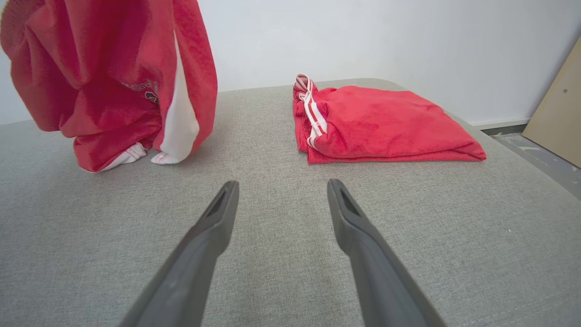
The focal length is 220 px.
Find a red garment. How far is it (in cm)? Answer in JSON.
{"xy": [360, 124], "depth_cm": 23.2}
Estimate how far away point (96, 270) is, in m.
0.169
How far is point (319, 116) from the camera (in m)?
0.242
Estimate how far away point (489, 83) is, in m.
0.737
